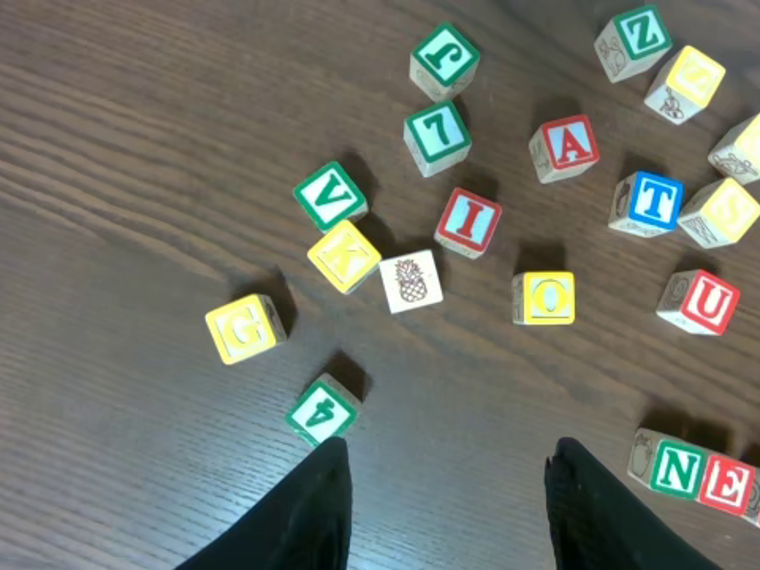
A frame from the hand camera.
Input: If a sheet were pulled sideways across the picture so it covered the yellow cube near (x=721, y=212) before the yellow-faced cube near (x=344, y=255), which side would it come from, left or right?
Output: right
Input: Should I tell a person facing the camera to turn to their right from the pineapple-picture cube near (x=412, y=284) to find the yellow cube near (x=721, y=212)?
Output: no
